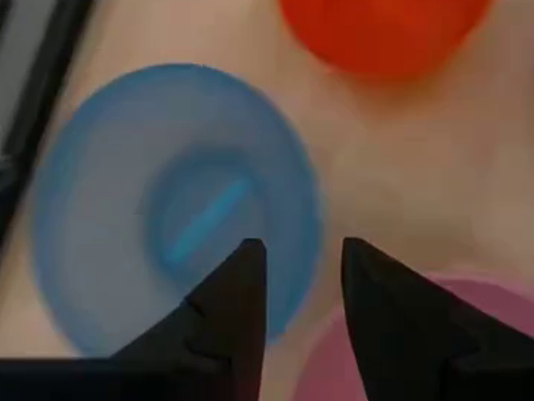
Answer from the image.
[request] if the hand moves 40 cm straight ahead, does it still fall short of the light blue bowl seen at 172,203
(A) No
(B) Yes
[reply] A
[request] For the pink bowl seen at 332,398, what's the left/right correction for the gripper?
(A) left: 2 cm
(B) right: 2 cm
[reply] B
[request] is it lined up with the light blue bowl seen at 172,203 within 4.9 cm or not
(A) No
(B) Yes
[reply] A
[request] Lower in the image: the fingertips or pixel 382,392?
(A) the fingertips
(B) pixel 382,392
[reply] B
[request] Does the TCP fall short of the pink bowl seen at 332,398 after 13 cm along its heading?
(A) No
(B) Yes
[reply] A
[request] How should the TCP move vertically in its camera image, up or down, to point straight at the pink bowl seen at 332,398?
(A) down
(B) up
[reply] A
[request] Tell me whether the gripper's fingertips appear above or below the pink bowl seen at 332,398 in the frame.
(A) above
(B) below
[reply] A
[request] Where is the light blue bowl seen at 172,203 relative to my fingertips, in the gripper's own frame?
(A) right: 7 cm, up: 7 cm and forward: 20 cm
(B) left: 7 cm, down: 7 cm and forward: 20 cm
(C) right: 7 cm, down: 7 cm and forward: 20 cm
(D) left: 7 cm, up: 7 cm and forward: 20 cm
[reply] B
